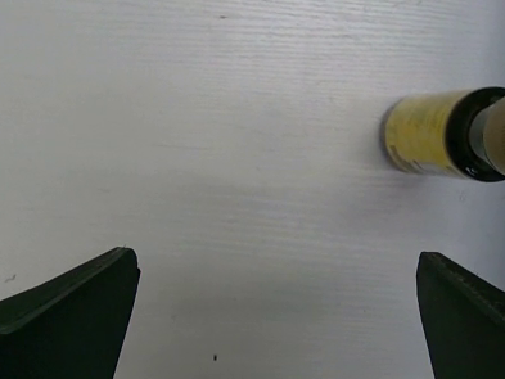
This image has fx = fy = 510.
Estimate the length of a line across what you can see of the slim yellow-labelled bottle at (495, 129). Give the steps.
True span ≈ 3.4 cm
Endpoints: (495, 88), (495, 180)
Span in the image = 180 - 88 = 92 px
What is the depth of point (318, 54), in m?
0.28
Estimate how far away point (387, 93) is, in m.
0.29
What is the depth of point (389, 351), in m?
0.31
